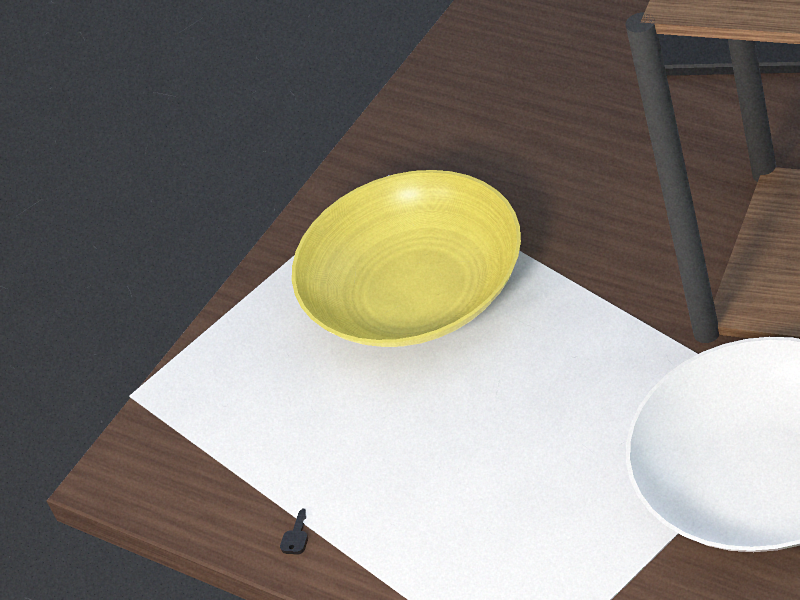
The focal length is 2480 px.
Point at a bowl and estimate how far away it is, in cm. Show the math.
Position in the image: (406, 258)
Edge pixels: (294, 292), (519, 225)
Size in pixels = √((519 - 294)² + (292 - 225)²) = 235 px
Physical size ≈ 17.9 cm
Distance = focal length · physical size / size in pixels = 2480 · 17.9 / 235 = 188.9 cm
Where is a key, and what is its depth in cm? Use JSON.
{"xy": [295, 536], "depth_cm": 177.0}
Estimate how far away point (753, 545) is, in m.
1.653
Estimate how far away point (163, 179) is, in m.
3.233
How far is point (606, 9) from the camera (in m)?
2.085
